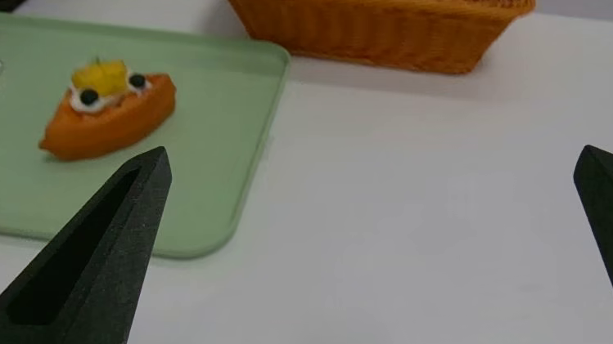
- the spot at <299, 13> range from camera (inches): 19
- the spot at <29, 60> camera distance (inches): 20
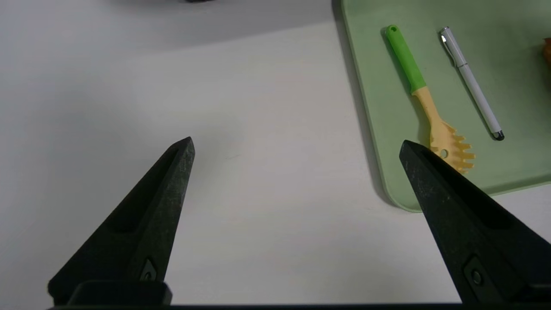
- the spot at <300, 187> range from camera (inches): 12
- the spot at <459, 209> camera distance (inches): 3
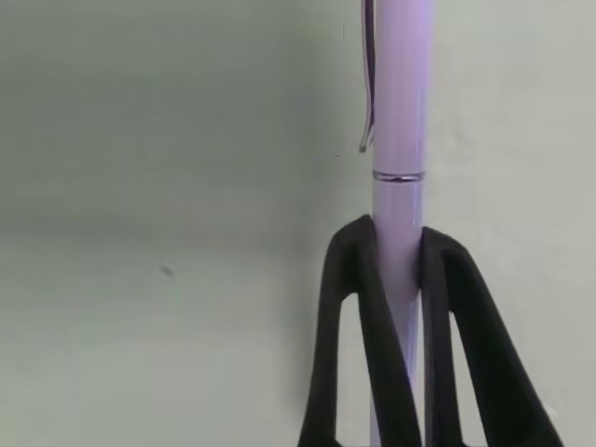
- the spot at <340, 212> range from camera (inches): 6
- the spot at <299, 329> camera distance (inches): 7
